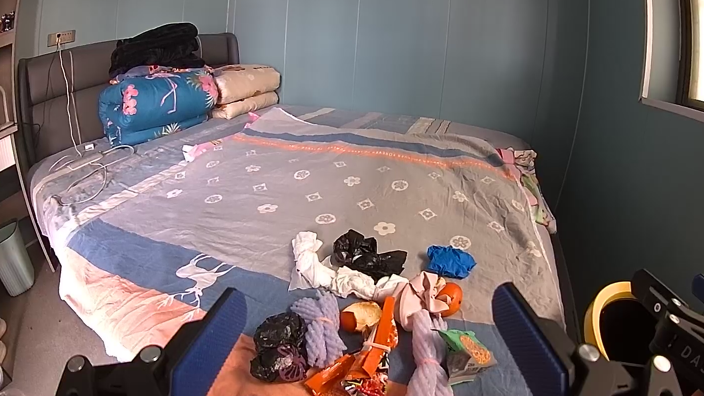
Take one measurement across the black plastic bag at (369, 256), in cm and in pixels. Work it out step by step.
Real size ~ 12.5 cm
Opposite edges: (333, 242), (402, 270)
Size in the image = sqrt((402 - 333)**2 + (270 - 242)**2) = 74 px
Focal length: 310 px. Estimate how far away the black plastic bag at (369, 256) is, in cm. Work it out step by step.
Distance from the camera = focal length * real size / size in the image = 310 * 12.5 / 74 = 52.4 cm
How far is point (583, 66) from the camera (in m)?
1.325
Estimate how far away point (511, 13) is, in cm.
138.7
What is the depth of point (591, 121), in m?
1.239
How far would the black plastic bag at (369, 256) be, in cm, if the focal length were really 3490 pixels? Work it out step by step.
Distance from the camera = focal length * real size / size in the image = 3490 * 12.5 / 74 = 589.5 cm
